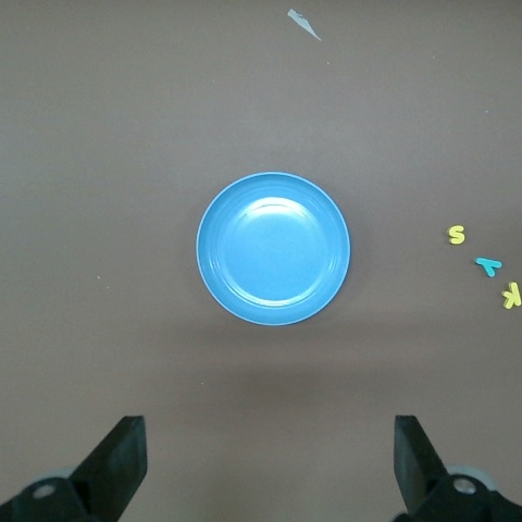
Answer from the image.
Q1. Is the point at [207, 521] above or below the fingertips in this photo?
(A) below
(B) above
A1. A

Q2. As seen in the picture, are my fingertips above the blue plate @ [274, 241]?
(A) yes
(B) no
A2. B

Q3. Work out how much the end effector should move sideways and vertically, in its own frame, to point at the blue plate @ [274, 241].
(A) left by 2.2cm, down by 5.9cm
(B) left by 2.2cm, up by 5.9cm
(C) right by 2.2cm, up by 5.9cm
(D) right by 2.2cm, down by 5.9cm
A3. B

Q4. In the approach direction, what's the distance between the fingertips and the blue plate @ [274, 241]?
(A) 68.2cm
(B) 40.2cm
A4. B

